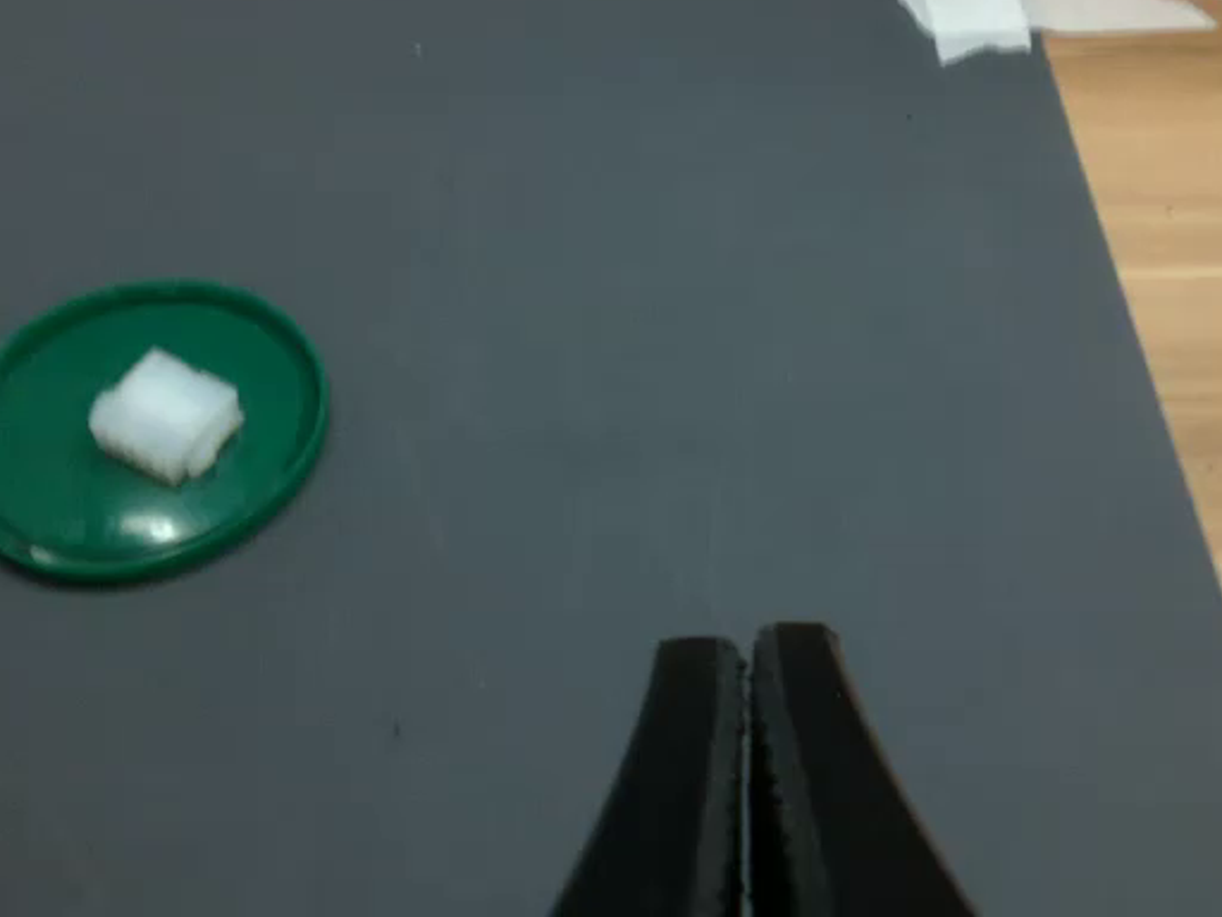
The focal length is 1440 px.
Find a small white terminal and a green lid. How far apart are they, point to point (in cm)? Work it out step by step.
Small white terminal: at (165, 419), depth ≈ 33.5 cm
Green lid: at (261, 474), depth ≈ 34.1 cm
Offset in the image plane ≈ 2.4 cm
Depth offset = 34.1 - 33.5 = 0.6 cm
Distance = sqrt(offset in the image plane^2 + depth offset^2) = sqrt(2.4^2 + 0.6^2) = 2.5 cm
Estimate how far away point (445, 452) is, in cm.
34.9
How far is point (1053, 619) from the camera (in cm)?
32.2
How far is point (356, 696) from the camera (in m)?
0.31
